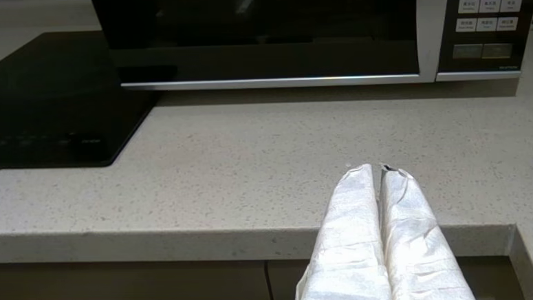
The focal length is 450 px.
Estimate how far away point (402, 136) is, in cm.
48.5
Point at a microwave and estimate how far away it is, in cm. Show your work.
Location: (219, 23)
Opposite edges: (100, 23), (530, 23)
Apparent size = 530 − 100 = 430 px
True size ≈ 47.7 cm
Distance from the camera = focal length × true size ÷ apparent size = 450 × 47.7 ÷ 430 = 49.9 cm
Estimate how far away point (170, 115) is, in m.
0.540
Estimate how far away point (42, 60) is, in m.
0.695
